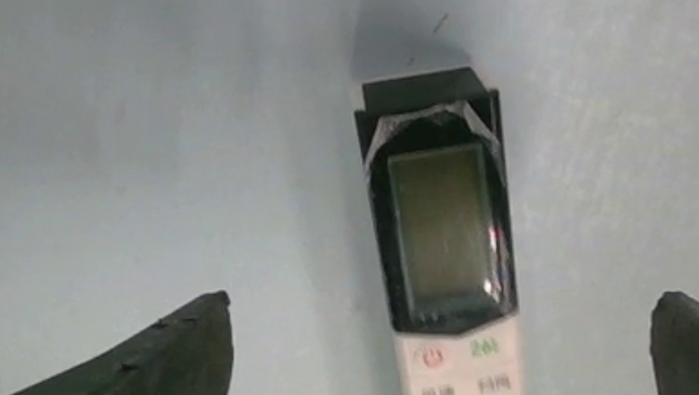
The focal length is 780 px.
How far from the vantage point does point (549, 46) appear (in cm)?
17.4

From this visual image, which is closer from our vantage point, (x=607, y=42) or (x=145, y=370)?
(x=145, y=370)

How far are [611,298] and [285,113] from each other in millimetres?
99

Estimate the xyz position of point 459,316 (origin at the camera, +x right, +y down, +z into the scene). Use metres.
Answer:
(0.024, 0.026, 0.169)

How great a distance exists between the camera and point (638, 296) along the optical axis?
0.665 ft

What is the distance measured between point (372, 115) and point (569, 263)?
3.00 inches

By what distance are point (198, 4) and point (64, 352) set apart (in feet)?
0.307

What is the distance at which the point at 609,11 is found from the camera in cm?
17.1

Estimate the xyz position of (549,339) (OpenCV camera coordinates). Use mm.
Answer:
(55, 39, 207)

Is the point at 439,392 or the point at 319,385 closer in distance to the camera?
the point at 439,392

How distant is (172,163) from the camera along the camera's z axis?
183 mm

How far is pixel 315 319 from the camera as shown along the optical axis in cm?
20.1

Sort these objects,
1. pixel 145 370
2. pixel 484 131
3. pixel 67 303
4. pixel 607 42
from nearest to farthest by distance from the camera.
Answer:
pixel 145 370 < pixel 484 131 < pixel 607 42 < pixel 67 303

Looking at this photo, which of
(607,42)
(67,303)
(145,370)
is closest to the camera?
(145,370)

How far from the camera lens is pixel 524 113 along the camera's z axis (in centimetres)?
18.0

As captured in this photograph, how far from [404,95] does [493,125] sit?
0.064 feet

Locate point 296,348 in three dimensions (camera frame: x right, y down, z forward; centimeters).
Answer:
(-1.3, 3.9, 20.4)

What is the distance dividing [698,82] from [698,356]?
0.086 metres

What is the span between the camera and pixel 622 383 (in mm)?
214

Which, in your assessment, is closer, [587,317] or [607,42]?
[607,42]

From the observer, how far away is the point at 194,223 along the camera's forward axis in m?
0.189

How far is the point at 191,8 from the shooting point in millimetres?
169

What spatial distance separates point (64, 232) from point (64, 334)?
28 millimetres
